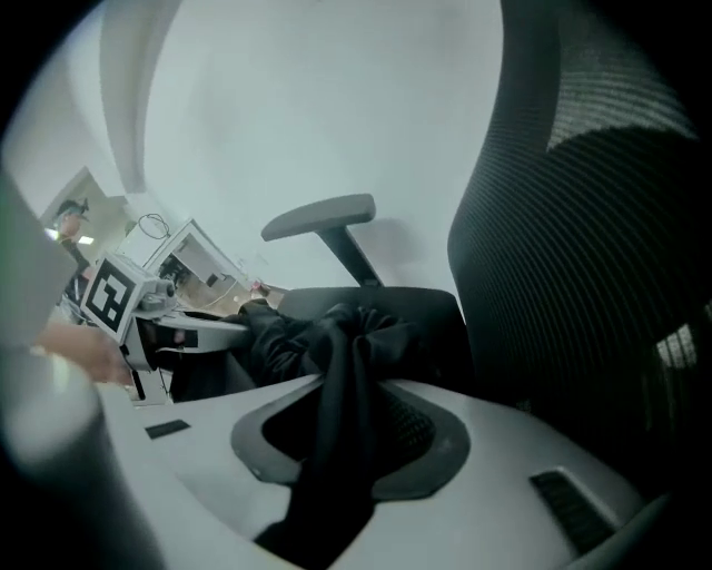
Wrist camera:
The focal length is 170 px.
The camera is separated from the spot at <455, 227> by 18 centimeters.
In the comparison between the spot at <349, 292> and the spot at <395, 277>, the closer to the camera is the spot at <349, 292>.
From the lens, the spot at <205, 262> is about 140 centimeters away.
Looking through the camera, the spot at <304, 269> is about 72 centimeters away.
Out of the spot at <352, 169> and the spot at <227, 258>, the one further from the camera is the spot at <227, 258>.
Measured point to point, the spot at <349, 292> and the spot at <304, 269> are 43 centimeters apart.
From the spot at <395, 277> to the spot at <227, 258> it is 121 centimeters.
